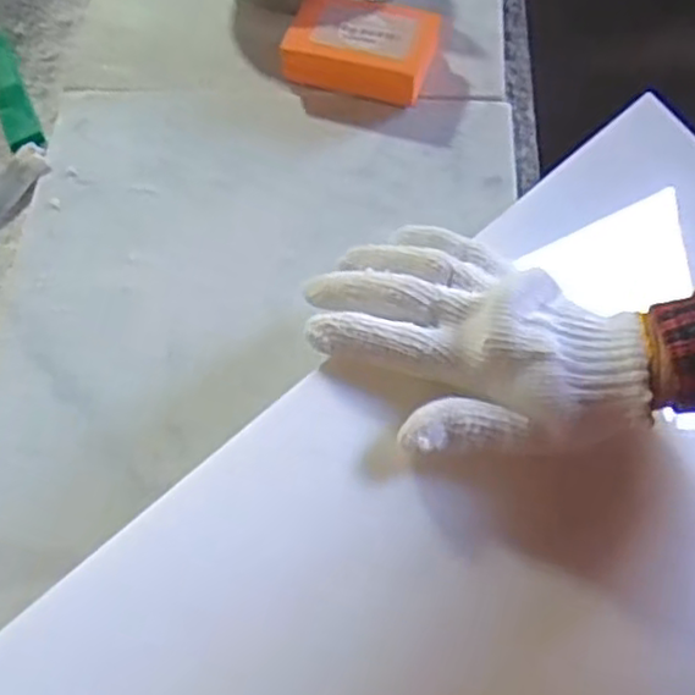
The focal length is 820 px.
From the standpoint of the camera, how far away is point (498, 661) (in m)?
0.375

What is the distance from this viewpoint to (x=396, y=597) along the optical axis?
364 mm

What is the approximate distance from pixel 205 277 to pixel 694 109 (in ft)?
4.613

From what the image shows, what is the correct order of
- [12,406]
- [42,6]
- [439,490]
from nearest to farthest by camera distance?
[439,490] < [12,406] < [42,6]

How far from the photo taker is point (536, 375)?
15.30 inches

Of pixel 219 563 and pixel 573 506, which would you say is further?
pixel 573 506

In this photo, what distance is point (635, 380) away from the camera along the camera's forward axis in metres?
0.394

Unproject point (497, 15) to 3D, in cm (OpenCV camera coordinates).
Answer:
(10.8, -24.1, 60.1)

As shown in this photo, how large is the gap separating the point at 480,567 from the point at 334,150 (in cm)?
28.2

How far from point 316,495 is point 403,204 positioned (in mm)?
216

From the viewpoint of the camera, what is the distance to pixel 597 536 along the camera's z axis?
40.6 centimetres

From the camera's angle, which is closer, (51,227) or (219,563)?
(219,563)

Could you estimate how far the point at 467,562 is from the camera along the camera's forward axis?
0.379 m

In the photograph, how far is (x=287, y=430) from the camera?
0.370 meters

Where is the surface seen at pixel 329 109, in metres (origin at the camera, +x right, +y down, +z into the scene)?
(-0.013, -0.160, 0.552)

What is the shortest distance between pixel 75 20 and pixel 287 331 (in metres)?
0.327

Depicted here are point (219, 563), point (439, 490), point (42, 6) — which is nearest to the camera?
point (219, 563)

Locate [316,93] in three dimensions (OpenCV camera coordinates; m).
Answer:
(-0.021, -0.171, 0.556)

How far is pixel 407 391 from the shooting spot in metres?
0.400

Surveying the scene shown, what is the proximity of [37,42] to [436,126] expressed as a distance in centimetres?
30.7

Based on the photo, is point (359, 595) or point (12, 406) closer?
point (359, 595)

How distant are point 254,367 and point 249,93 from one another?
0.213 m

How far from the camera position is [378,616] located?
360 millimetres
